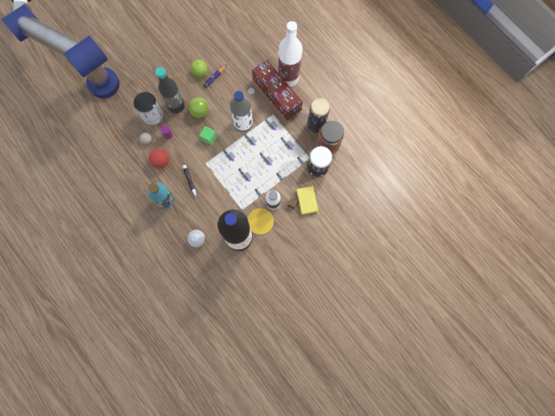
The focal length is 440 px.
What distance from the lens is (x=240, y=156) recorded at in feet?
5.064

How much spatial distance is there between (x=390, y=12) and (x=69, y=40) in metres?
1.132

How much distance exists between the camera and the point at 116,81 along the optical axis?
1568 mm

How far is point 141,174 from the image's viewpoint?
1525mm

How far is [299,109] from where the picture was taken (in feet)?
5.114

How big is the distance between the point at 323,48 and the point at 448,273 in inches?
36.03

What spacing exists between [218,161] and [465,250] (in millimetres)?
887

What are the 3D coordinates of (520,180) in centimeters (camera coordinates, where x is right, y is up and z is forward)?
(83.9, 9.5, 153.3)

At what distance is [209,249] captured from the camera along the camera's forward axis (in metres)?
1.469

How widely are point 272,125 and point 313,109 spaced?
19.8 centimetres

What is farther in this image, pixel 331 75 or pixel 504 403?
pixel 331 75

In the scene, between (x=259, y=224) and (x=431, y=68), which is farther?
(x=431, y=68)

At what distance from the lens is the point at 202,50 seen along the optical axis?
5.369 ft

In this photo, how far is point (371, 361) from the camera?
1.393 metres

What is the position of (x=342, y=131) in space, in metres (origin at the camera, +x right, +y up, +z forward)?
(0.210, 0.248, 1.435)

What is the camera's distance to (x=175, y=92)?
1.459m

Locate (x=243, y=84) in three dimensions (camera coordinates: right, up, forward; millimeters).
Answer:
(-124, 445, 1606)

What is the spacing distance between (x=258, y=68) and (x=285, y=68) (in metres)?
0.109

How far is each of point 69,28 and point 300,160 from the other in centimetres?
99.8

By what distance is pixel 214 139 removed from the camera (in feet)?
5.097

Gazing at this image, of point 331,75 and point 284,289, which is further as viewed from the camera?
point 331,75
